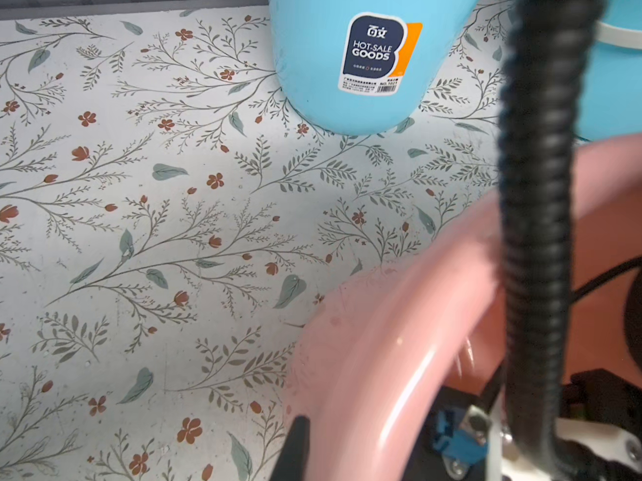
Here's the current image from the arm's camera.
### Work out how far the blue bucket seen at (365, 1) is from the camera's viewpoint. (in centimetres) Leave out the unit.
22.0

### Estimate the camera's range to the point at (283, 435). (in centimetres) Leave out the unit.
24.3

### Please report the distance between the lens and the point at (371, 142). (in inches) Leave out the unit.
14.2

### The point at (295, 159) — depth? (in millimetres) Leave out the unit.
341

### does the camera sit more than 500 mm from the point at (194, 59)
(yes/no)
no

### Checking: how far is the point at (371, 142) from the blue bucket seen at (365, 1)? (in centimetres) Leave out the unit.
15.1

